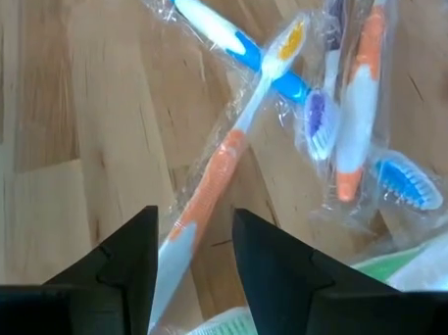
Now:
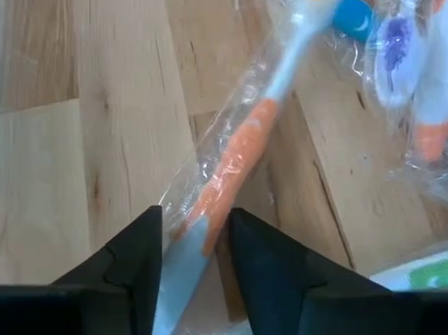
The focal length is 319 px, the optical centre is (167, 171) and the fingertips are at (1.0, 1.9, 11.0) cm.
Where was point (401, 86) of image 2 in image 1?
[324, 142]
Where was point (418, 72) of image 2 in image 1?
[336, 131]
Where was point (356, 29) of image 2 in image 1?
[294, 96]
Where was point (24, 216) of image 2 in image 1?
[41, 258]
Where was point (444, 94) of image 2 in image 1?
[355, 148]
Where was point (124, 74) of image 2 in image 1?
[115, 137]
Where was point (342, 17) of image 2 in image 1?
[284, 86]
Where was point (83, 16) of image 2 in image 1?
[81, 90]
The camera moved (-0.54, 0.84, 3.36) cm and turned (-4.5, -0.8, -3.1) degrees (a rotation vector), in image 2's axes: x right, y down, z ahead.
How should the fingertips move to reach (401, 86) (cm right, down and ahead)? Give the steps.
Same point in image 1: (324, 142)
Lens distortion: small
Without the rotation = (324, 142) rotated by (4.5, 0.8, 3.1) degrees = (333, 125)
Disparity in x = 333 - 401 = -68 px
Pixels from centre = 333 - 167 = 166 px
Depth = (focal length × move right - pixels from centre × move ahead) / disparity = (319 × (-0.54) - 166 × 3.36) / (-68) = (-172.26 - 557.76) / (-68) = -730.02 / (-68) = 10.7 cm
Right of the camera ≈ 8.0 cm
Down from the camera ≈ -2.9 cm
Offset = (right, down, depth) - fingertips = (8.0, -2.9, 10.7) - (1.0, 1.9, 11.0) = (7.0, -4.8, -0.3) cm
Between the fingers? no
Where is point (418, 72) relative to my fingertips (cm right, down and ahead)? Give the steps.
Same point in image 1: (336, 131)
Lens distortion: small
Without the rotation = (336, 131) rotated by (4.5, 0.8, 3.1) degrees = (346, 114)
Disparity in x = 346 - 418 = -72 px
Pixels from centre = 346 - 167 = 179 px
Depth = (focal length × move right - pixels from centre × move ahead) / disparity = (319 × (-0.54) - 179 × 3.36) / (-72) = (-172.26 - 601.44) / (-72) = -773.7 / (-72) = 10.7 cm
Right of the camera = (x - centre x) × depth / focal length = (418 - 167) × 10.7 / 319 = 8.4 cm
Down from the camera = (y - centre y) × depth / focal length = (72 - 171) × 10.7 / 319 = -3.3 cm
Offset = (right, down, depth) - fingertips = (8.4, -3.3, 10.7) - (1.0, 1.9, 11.0) = (7.4, -5.2, -0.3) cm
Between the fingers? no
